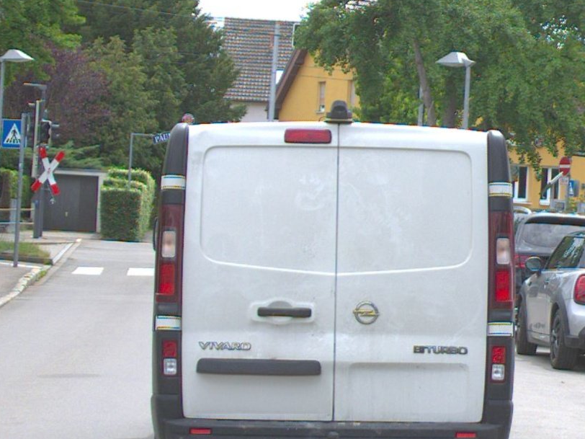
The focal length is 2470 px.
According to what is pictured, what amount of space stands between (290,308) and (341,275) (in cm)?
29

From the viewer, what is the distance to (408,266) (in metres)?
12.0

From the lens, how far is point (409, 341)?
12.0 metres

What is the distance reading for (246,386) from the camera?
11969 millimetres

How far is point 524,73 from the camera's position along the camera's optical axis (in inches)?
2077

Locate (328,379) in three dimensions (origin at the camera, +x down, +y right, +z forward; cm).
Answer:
(76, 17, 1188)

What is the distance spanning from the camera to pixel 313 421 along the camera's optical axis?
12.0m

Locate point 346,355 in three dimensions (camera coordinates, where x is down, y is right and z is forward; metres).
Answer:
(0.65, 0.26, 11.95)

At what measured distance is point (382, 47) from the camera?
45.5 metres

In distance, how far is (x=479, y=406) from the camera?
12.0 m

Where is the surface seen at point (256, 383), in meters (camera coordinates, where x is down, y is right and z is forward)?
(0.78, -0.18, 11.94)

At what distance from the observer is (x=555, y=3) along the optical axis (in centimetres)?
5275

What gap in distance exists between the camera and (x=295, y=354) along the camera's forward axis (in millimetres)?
11964
